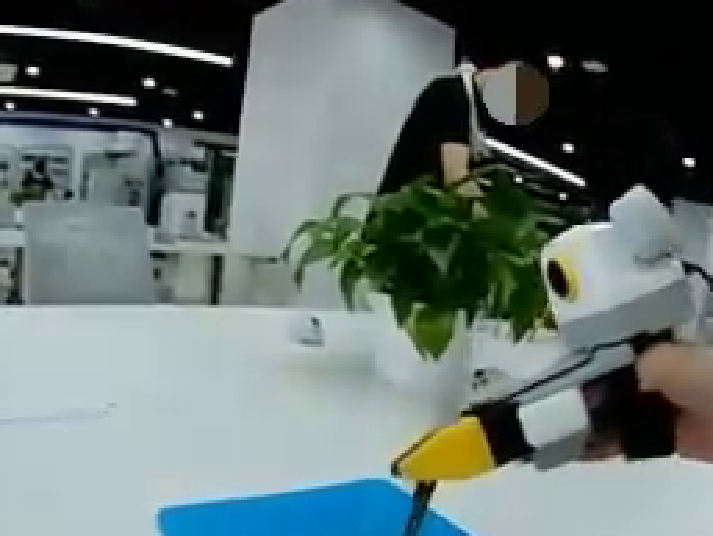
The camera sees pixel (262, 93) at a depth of 360.9cm.
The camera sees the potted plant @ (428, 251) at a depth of 75.2cm.
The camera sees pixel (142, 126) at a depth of 496.6cm.
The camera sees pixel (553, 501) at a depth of 52.8cm.
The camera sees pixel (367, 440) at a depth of 60.6cm.
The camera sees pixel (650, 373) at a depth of 26.4cm.
